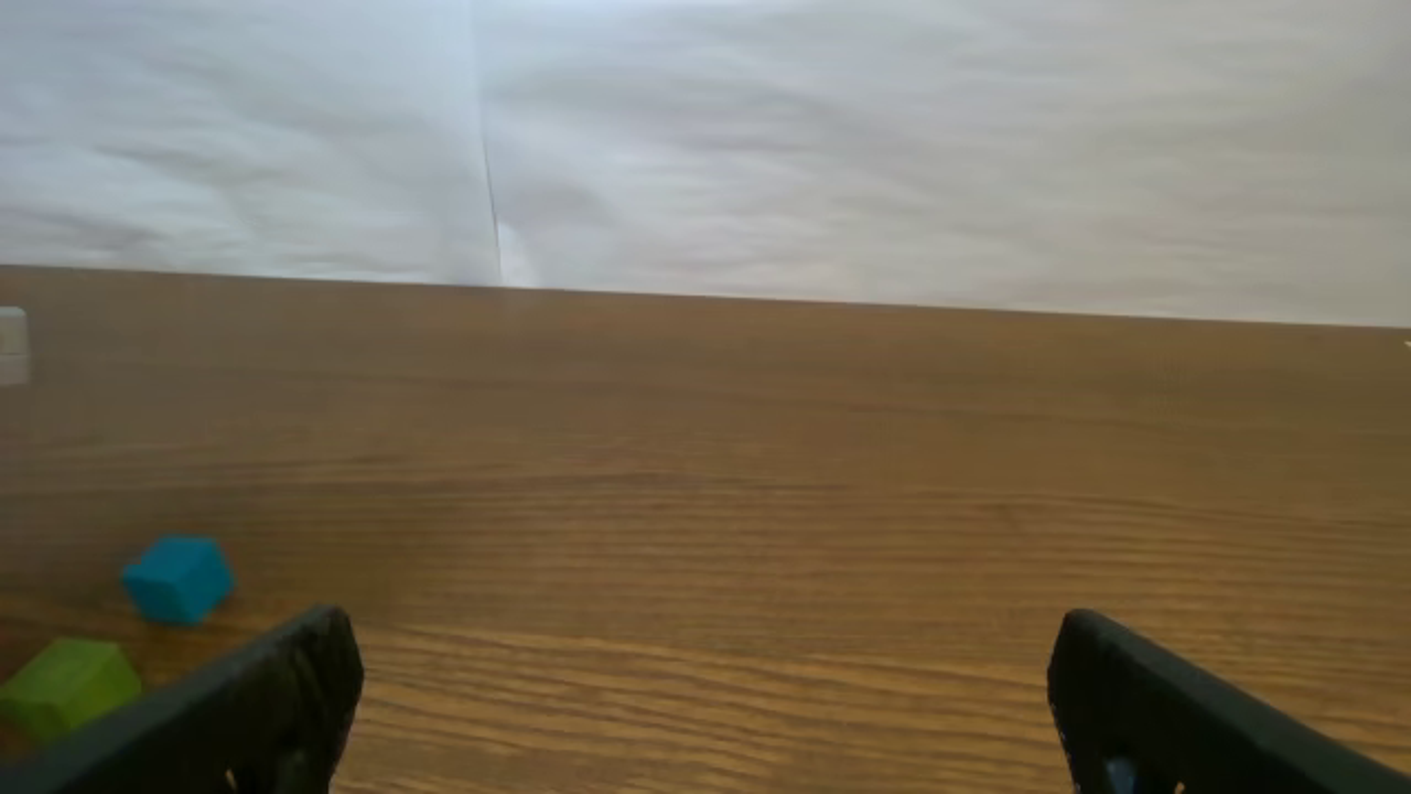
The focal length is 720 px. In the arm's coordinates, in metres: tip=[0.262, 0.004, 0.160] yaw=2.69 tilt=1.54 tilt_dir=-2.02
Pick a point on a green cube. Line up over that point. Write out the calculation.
Green cube: pixel (67, 684)
Where the gripper would land: below the picture
Error right in the picture ~ -0.230 m
Error up in the picture ~ 0.098 m
Picture right, in the arm's axes = (cos(yaw), sin(yaw)) = (cos(2.69), sin(2.69)) = (-0.900, 0.436)
Picture up, in the arm's axes = (-sin(yaw), cos(yaw)) = (-0.436, -0.900)
Move = error right * picture right + error up * picture up = -0.230 * (-0.900, 0.436) + 0.098 * (-0.436, -0.900) = (0.164, -0.188) m
Target = tip + move = (0.262, 0.004) + (0.164, -0.188) = (0.426, -0.184) m
Length of the move = sqrt(0.164**2 + (-0.188)**2) = 0.249 m
Lined up before the move (within 0.02 m)? 0.249 >= 0.02, so no
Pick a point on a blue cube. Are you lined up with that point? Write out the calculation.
Blue cube: pixel (177, 578)
Where the gripper would land: below the picture
Error right in the picture ~ -0.228 m
Error up in the picture ~ 0.153 m
Picture right, in the arm's axes = (cos(yaw), sin(yaw)) = (cos(2.69), sin(2.69)) = (-0.900, 0.436)
Picture up, in the arm's axes = (-sin(yaw), cos(yaw)) = (-0.436, -0.900)
Move = error right * picture right + error up * picture up = -0.228 * (-0.900, 0.436) + 0.153 * (-0.436, -0.900) = (0.138, -0.237) m
Target = tip + move = (0.262, 0.004) + (0.138, -0.237) = (0.400, -0.233) m
Length of the move = sqrt(0.138**2 + (-0.237)**2) = 0.274 m
Lined up (within 0.02 m)? 0.274 >= 0.02, so no
